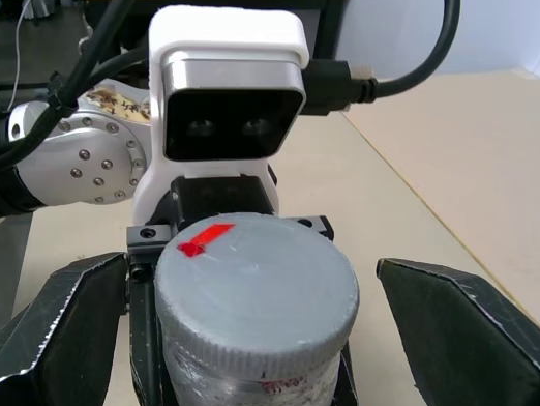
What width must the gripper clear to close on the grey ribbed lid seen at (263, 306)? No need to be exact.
~4 cm
